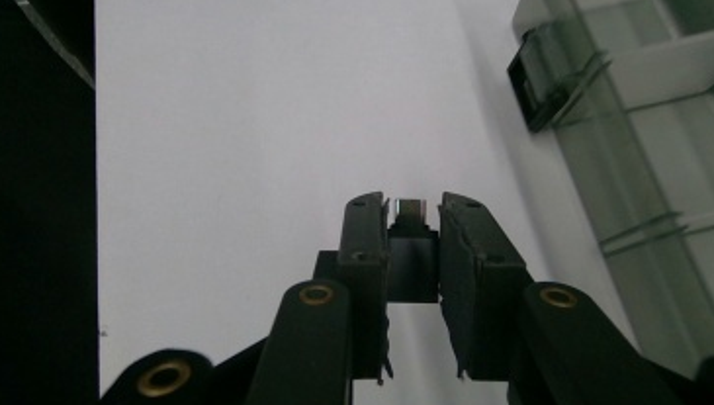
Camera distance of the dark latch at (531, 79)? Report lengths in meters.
about 0.139 meters
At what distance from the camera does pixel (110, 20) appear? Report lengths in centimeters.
about 18.5 centimeters
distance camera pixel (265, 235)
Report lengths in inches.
about 6.0 inches
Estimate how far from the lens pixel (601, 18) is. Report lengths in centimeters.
about 16.8 centimeters
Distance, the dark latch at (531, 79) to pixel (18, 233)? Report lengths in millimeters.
about 201 millimeters
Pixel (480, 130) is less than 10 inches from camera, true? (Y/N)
Y
